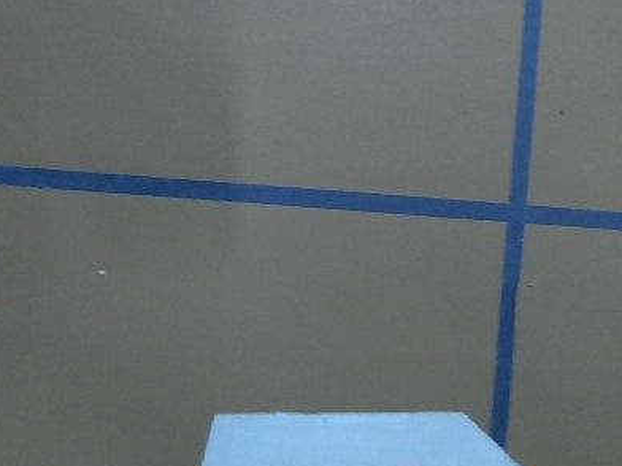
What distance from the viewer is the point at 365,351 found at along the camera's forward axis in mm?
382

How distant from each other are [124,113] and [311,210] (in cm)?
10.7

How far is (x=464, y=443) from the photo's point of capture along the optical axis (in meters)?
0.152

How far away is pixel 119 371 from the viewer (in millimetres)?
364

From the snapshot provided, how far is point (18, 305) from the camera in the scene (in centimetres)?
35.7

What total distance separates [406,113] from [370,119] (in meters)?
0.020

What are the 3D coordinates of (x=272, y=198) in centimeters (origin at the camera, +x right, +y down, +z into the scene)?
(-2.0, -1.8, 37.6)

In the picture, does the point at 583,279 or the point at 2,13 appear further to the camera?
the point at 583,279

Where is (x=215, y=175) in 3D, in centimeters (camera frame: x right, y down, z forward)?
(-4.9, -3.0, 37.2)

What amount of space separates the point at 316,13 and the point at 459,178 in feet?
0.376

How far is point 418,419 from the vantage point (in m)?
0.166

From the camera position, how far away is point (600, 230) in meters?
0.401

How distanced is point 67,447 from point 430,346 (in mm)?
191

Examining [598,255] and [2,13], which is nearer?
[2,13]

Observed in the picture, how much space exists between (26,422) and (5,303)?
0.059 meters

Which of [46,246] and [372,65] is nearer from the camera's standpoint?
[46,246]

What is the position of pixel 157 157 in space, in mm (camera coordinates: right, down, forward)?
(-77, -38, 367)

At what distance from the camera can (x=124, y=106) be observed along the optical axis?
0.365 meters

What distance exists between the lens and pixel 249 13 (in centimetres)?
37.4

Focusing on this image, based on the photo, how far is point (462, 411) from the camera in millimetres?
389

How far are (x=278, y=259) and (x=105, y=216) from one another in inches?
3.52
